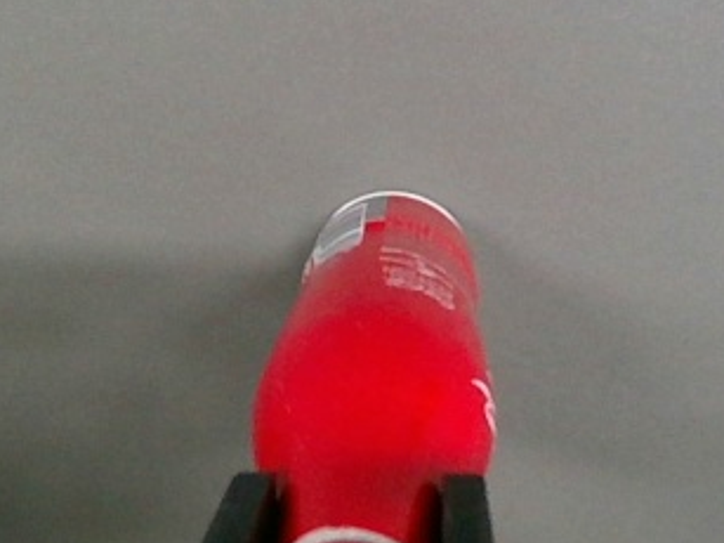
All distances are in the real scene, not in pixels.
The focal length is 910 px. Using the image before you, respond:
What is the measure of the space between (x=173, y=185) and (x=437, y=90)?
8.7 centimetres

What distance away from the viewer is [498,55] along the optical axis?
271mm

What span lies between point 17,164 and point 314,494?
189 mm

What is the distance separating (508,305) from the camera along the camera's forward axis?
29.4 cm

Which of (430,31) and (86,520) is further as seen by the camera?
(86,520)

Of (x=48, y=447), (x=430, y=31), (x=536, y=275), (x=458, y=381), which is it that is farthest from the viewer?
(x=48, y=447)

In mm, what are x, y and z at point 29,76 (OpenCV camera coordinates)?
(-101, -60, 278)

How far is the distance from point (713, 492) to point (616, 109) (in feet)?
0.451

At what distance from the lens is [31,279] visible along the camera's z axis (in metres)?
0.297

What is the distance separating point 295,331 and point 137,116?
5.08 inches

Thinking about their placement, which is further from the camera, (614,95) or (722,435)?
(722,435)

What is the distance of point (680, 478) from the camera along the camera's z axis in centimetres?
31.0

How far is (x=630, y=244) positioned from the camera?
28.7 cm

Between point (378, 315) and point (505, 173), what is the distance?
121mm

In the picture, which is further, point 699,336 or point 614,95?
point 699,336

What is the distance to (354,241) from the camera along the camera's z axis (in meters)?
0.225

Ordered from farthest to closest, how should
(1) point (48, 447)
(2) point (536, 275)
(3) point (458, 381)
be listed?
(1) point (48, 447) > (2) point (536, 275) > (3) point (458, 381)

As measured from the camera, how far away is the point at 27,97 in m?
0.280

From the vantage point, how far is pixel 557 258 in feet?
0.948

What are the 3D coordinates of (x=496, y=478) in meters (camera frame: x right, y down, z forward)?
(0.046, 0.070, 0.312)

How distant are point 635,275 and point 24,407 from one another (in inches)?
8.12

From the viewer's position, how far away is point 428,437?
6.00 inches

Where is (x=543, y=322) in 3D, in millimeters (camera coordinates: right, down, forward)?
(59, 16, 295)
